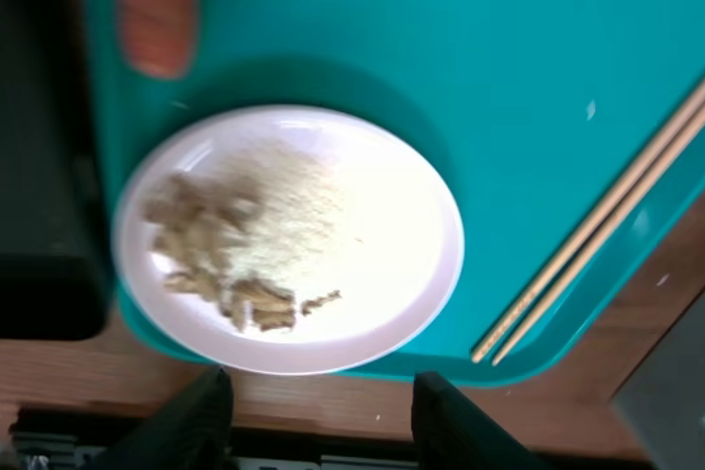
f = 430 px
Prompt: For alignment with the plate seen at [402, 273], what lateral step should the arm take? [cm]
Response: 4.8 cm right.

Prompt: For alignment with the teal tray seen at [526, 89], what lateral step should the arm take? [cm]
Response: 9.6 cm right.

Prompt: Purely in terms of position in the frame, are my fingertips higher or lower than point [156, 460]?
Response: Higher.

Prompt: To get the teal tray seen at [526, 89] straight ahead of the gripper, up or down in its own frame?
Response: Up.

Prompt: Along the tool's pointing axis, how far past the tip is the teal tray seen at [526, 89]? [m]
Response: 0.138 m.

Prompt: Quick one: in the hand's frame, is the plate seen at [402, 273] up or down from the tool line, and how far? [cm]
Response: 6.0 cm down.

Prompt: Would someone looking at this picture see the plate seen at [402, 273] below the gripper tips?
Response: No.

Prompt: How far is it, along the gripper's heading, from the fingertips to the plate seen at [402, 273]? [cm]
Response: 14.9 cm.

